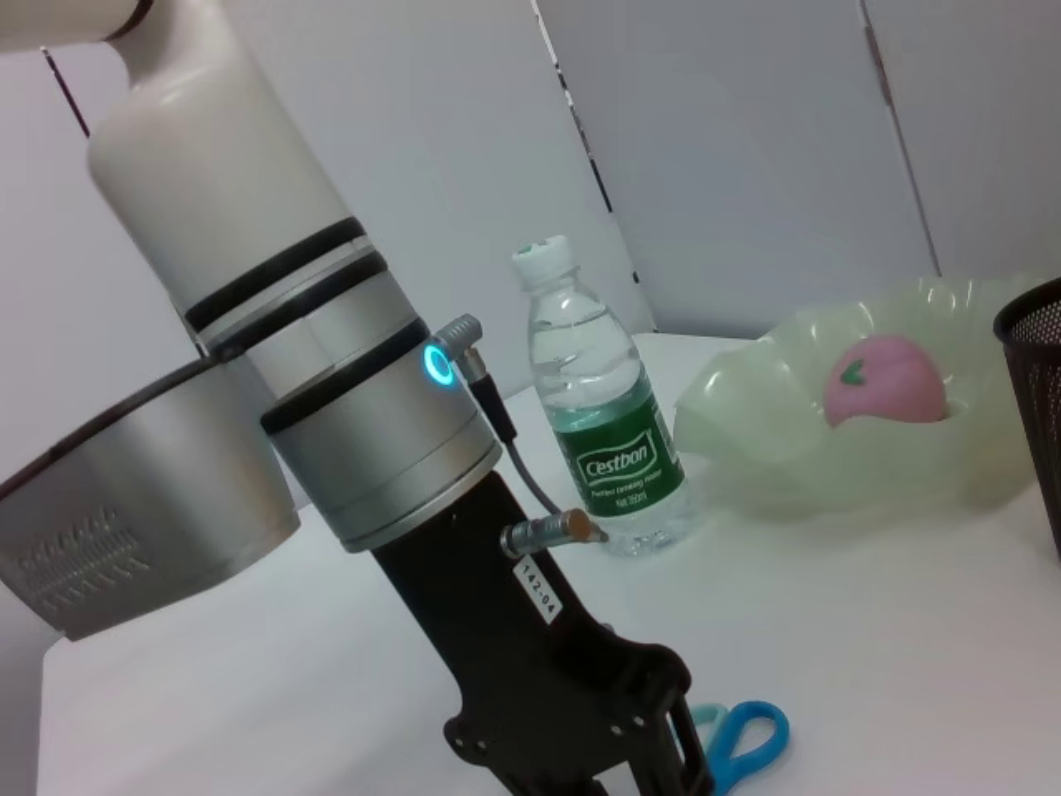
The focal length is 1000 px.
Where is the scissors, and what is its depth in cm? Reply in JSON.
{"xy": [723, 722], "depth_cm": 38.7}
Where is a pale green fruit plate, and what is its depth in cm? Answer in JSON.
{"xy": [750, 413], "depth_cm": 61.5}
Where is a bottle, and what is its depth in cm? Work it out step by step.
Pixel: (591, 380)
Endpoints: (533, 244), (660, 548)
Size in pixels = sqrt((660 - 533)^2 + (548 - 244)^2) = 329 px
True size: about 18.1 cm
Distance = focal length * true size / size in pixels = 1000 * 18.1 / 329 = 55.0 cm
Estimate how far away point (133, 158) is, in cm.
26.8
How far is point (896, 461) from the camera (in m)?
0.481
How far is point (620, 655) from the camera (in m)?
0.303
